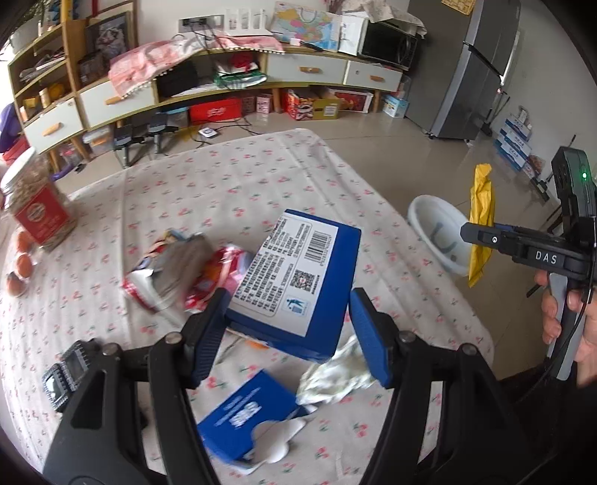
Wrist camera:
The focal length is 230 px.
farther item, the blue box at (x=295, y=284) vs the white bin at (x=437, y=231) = white bin
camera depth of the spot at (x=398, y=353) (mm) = 65
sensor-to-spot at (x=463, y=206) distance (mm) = 920
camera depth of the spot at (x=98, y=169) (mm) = 805
